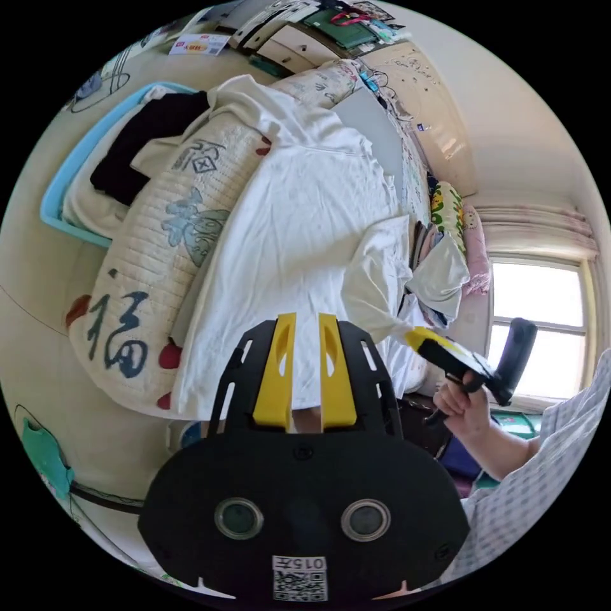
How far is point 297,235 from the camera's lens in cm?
23.7

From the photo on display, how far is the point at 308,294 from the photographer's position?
0.833 feet

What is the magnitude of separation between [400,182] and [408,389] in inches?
46.46

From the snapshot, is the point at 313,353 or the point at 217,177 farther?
the point at 313,353

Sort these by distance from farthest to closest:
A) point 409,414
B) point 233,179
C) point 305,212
point 409,414, point 305,212, point 233,179

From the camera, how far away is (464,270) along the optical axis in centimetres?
59.2

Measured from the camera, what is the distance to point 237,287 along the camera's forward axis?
0.183 m

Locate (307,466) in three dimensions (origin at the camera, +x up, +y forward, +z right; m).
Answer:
(-0.046, 0.041, 0.000)

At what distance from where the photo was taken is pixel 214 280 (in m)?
0.161

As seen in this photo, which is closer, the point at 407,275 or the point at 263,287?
the point at 263,287

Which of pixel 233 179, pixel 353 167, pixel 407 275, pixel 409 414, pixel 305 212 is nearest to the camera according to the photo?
pixel 233 179

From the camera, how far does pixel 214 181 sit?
0.160m

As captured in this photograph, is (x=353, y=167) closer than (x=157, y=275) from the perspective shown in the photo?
No

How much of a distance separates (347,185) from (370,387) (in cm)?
38.2

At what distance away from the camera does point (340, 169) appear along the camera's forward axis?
0.291 meters

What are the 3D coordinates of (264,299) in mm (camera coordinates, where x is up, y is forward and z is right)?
(15, 209, -53)

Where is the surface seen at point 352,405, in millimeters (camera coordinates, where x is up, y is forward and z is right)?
(-37, 64, 17)

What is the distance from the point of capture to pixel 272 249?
0.693 ft

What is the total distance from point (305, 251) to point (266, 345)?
0.188 metres

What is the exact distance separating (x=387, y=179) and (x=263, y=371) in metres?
0.617

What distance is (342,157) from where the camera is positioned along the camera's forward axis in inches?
11.61

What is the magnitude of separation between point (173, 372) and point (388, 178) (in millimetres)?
671

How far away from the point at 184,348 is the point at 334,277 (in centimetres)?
23.6
